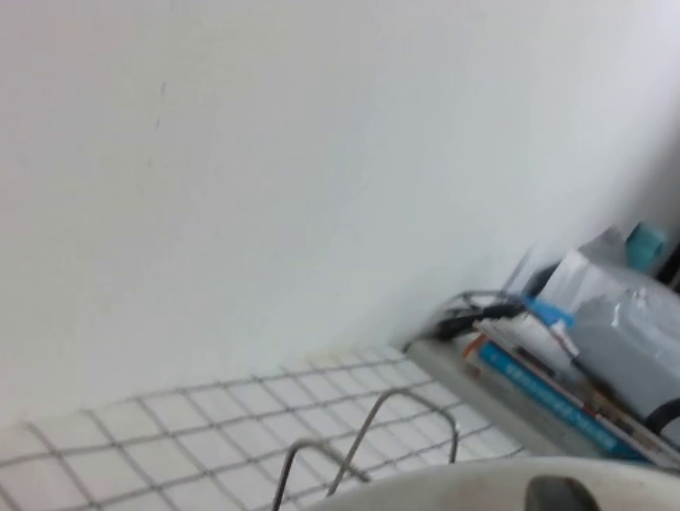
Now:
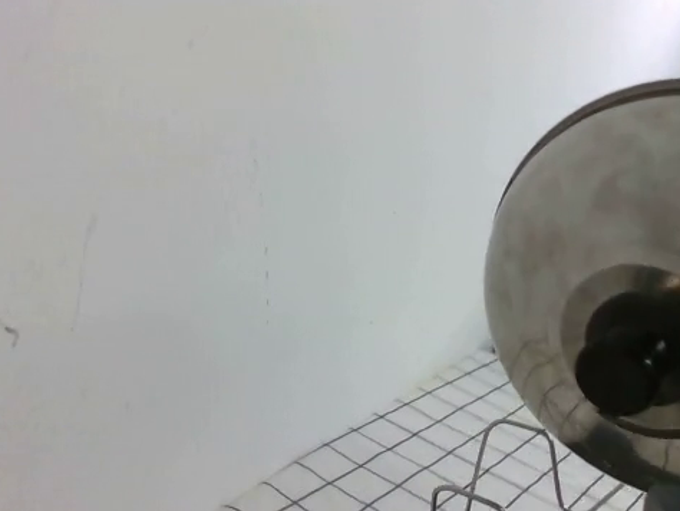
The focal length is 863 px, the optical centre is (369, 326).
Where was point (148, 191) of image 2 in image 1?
out of view
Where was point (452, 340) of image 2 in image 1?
[363, 322]
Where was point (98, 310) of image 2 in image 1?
out of view
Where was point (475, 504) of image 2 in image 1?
hidden
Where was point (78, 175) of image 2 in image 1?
out of view
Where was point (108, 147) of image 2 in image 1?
out of view
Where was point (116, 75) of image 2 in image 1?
out of view
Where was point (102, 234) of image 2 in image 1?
out of view
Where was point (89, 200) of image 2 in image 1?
out of view
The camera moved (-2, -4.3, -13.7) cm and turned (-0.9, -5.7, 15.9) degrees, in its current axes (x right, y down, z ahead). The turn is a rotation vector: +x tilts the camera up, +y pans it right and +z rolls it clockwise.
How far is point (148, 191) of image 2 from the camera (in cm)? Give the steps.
Match in image 1: out of view, so can't triangulate
Depth ≈ 45.1 cm
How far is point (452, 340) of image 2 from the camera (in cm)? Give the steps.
Match in image 1: (363, 322)
Lens distortion: small
With the camera's turn undone = (363, 322) rotated by (0.9, 5.7, -15.9) degrees = (445, 298)
Shift in y = 298 − 340 = -42 px
Pixels from centre = 298 − 326 = -28 px
Depth = (focal length × move down − pixels from centre × move ahead) ÷ shift = (863 × (-4.3) − (-28) × (-13.7)) ÷ (-42) = (-3710.9 − 383.6) ÷ (-42) = -4094.5 ÷ (-42) = 97.5 cm
